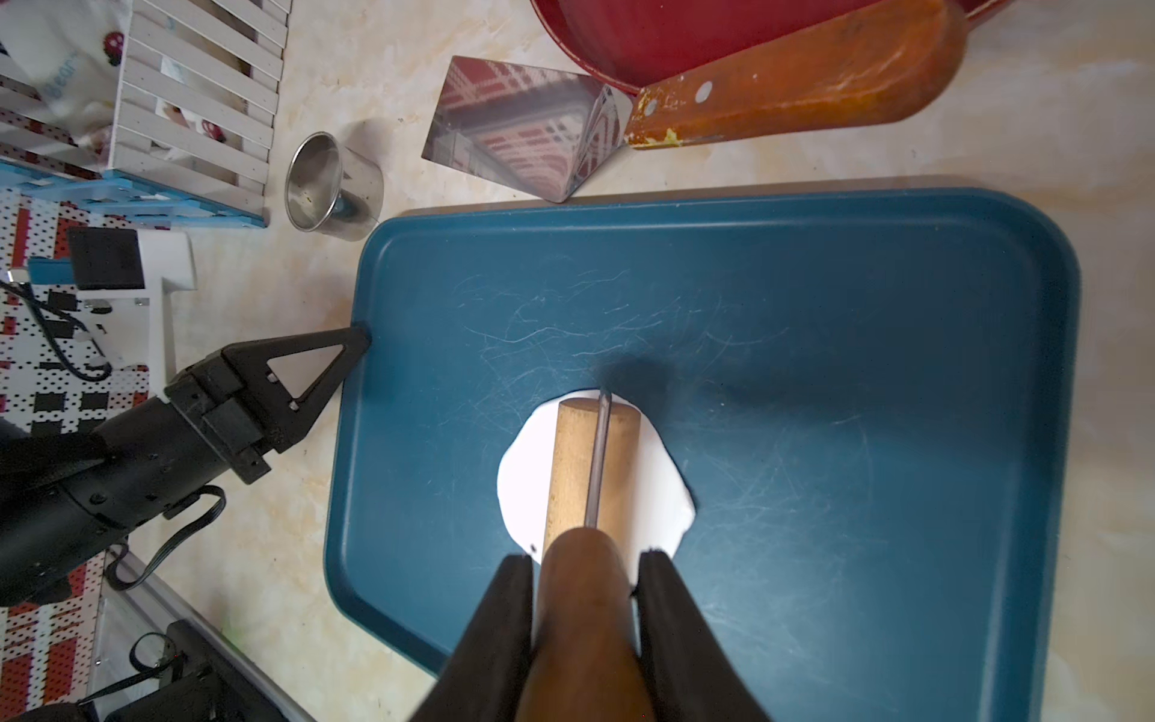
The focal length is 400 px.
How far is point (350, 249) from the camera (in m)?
0.335
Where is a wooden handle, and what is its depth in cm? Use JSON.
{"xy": [806, 75], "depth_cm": 11.1}
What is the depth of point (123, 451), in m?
0.220
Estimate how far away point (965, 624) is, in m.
0.148
